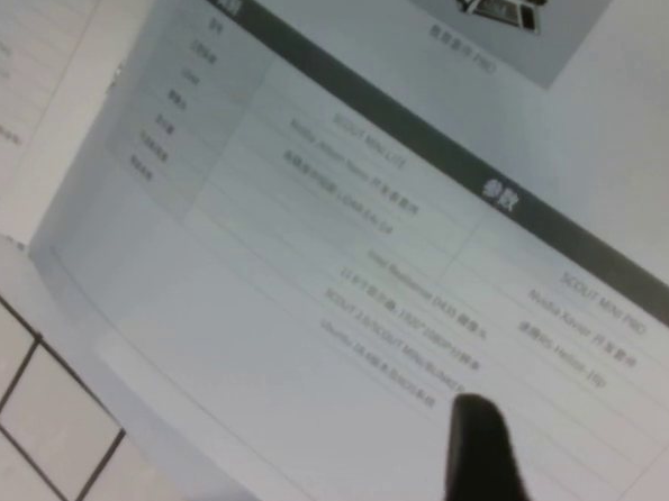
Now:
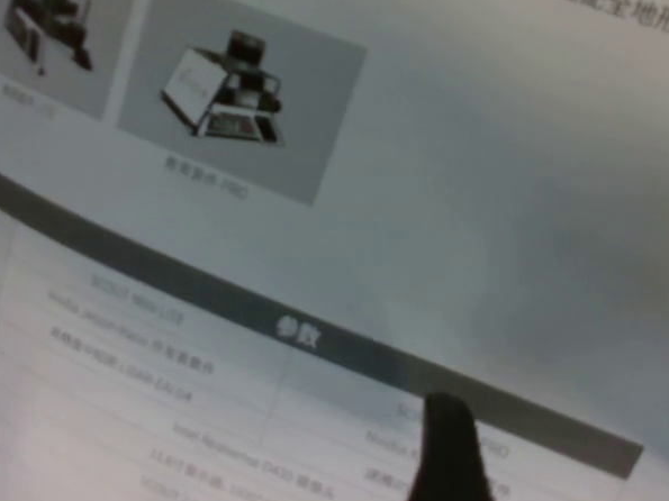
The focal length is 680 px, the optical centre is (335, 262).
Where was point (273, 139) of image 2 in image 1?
[532, 28]
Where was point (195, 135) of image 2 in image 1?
[464, 11]
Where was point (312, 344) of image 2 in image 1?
[509, 207]
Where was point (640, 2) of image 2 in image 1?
out of view
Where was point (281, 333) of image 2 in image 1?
[486, 193]
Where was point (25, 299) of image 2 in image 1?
[264, 120]
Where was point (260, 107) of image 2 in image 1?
out of view
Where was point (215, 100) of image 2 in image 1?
out of view
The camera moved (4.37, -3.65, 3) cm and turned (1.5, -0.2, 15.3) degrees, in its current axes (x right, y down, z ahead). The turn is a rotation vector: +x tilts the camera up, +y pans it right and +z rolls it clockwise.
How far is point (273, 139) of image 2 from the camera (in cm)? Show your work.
Match in image 1: (532, 28)
Lens distortion: small
Without the rotation = (532, 28) rotated by (-1.5, 0.2, -15.3) degrees = (467, 4)
Disparity in x = 467 − 273 = 194 px
Pixels from centre = 467 − 335 = 132 px
Depth = (focal length × move right − pixels from centre × move ahead) / disparity = (680 × 4.37 − 132 × 3) / 194 = (2971.6 − 396) / 194 = 2575.6 / 194 = 13.3 cm
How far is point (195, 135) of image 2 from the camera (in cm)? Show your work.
Match in image 1: (464, 11)
Lens distortion: small
Without the rotation = (464, 11) rotated by (-1.5, 0.2, -15.3) degrees = (397, 6)
Disparity in x = 397 − 195 = 202 px
Pixels from centre = 397 − 335 = 62 px
Depth = (focal length × move right − pixels from centre × move ahead) / disparity = (680 × 4.37 − 62 × 3) / 202 = (2971.6 − 186) / 202 = 2785.6 / 202 = 13.8 cm
